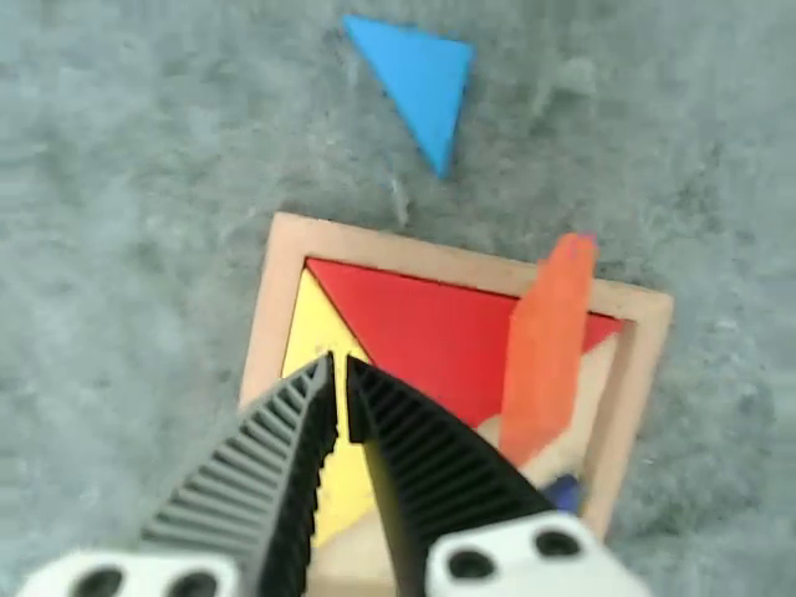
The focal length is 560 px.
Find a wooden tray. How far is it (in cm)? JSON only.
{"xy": [373, 251], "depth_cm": 15.4}
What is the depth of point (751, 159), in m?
0.18
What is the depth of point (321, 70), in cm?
15.4
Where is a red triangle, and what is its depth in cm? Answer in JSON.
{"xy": [424, 330], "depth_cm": 16.1}
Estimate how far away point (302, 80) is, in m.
0.15
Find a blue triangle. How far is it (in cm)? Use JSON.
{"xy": [422, 75], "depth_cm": 15.0}
